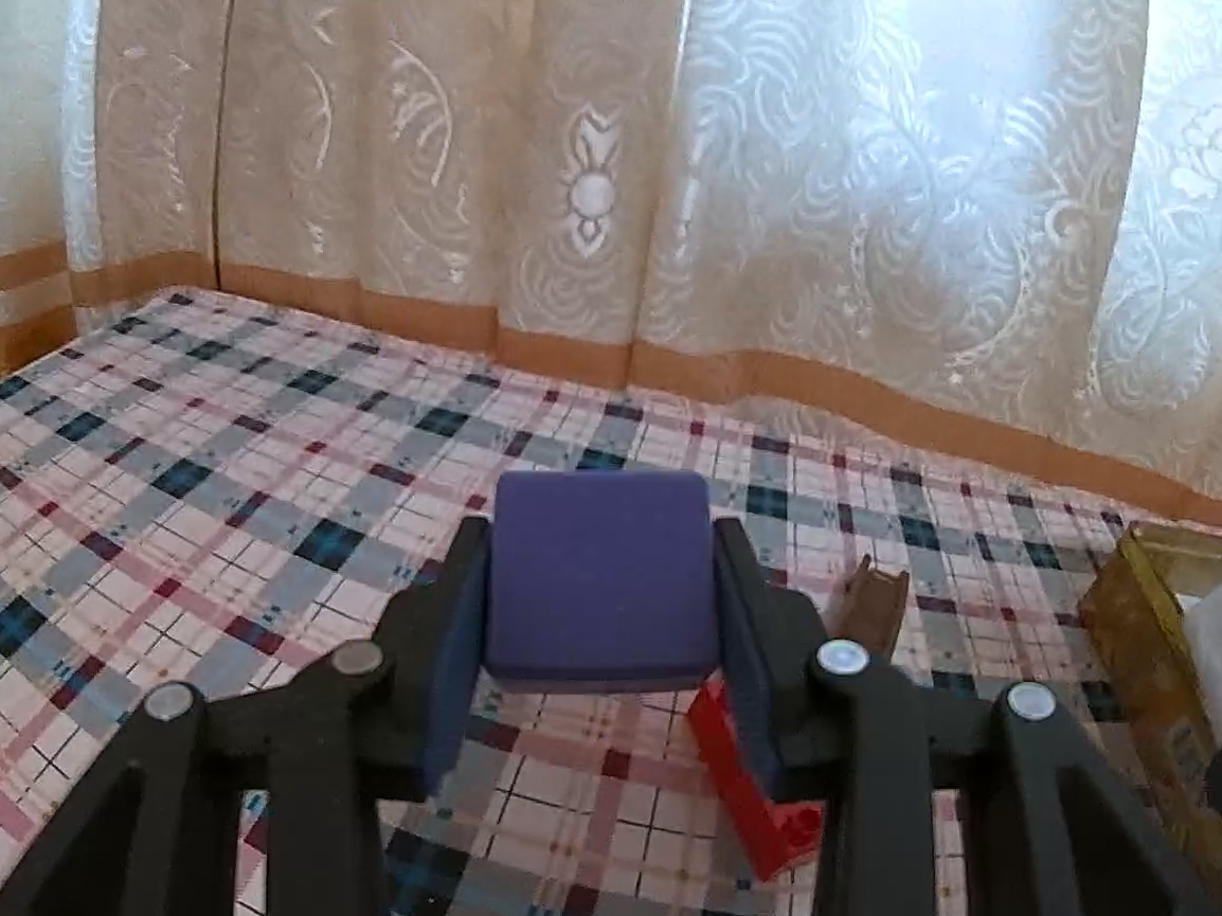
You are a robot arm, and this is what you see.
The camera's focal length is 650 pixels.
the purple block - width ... 3.7 cm.
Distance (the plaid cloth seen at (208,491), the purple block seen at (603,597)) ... 21.7 cm.
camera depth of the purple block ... 10.2 cm.
